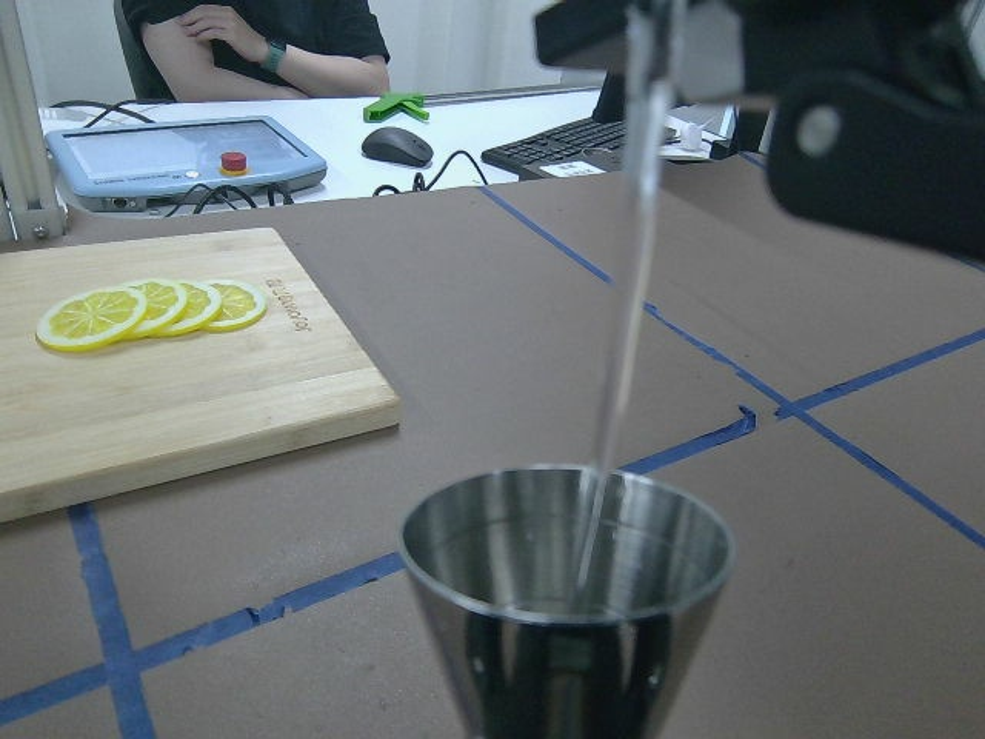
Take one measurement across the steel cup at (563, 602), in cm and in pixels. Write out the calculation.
Real span ≈ 4.9 cm
Opposite edges: (419, 602), (713, 602)
Apparent span = 713 − 419 = 294 px
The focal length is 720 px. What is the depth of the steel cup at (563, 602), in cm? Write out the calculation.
Distance from the camera = focal length × real span / apparent span = 720 × 4.9 / 294 = 12.0 cm
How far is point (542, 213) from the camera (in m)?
0.688
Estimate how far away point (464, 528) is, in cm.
13.7
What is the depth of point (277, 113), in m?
1.183
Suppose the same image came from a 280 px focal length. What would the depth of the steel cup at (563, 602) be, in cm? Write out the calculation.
Distance from the camera = focal length × real span / apparent span = 280 × 4.9 / 294 = 4.7 cm
